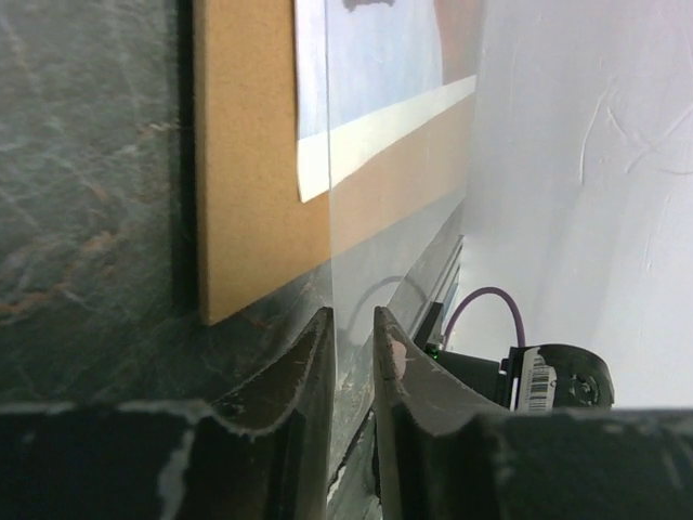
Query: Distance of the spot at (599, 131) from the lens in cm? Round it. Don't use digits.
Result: Fifty-four centimetres
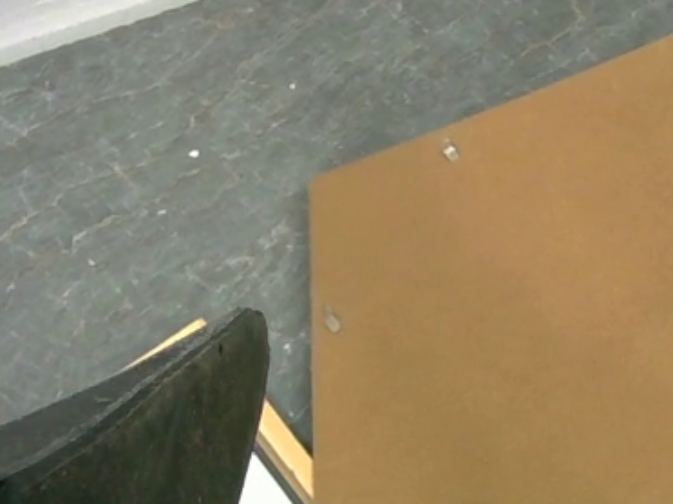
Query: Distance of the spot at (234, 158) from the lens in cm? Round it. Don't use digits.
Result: Sixty-four centimetres
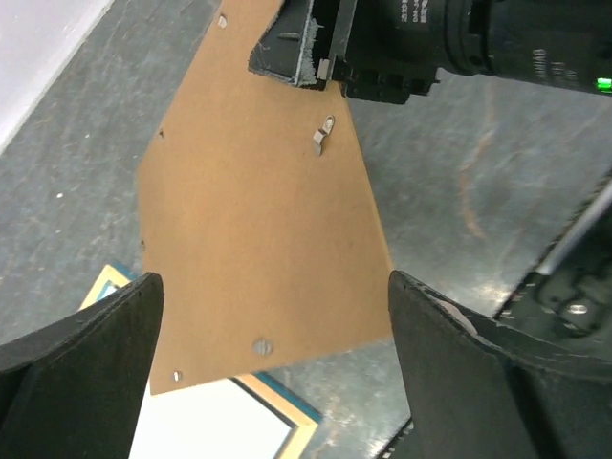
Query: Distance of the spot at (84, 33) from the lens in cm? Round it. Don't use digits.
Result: Sixty-four centimetres
